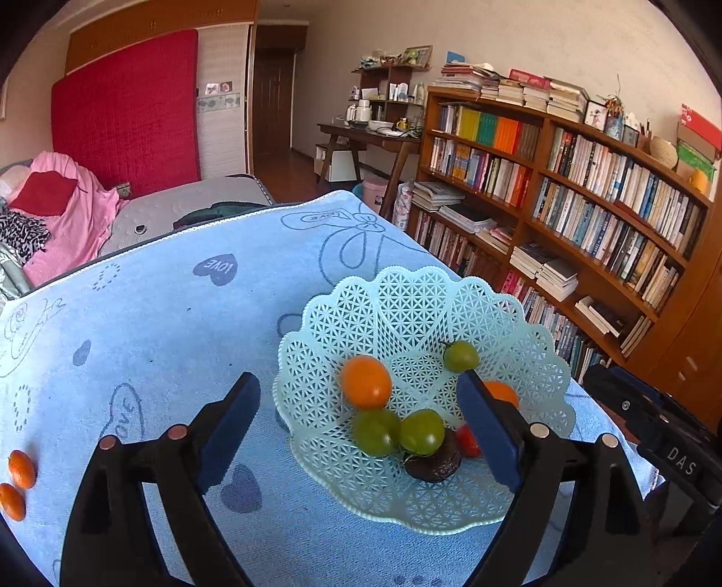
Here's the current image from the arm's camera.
is the surface at column 431, row 208 nearer to camera compared to the surface at column 544, row 264
Return a boolean.
Answer: false
is the surface at column 431, row 318 nearer to camera compared to the surface at column 406, row 137
Return a boolean.
Answer: true
is the surface at column 325, row 332 nearer to camera compared to the surface at column 192, row 178
Return a boolean.
Answer: true
Find the depth of the surface at column 481, row 319. Answer in centimetres. No need to be exact.
Answer: approx. 24cm
Please give distance of the surface at column 481, row 319 from the surface at column 431, row 208. Answer in centimetres. No need to be exact.
Answer: approx. 151cm
Using depth, how far is the surface at column 431, row 318 from the surface at column 192, row 178, in centimetres? No need to be exact.
Answer: approx. 295cm
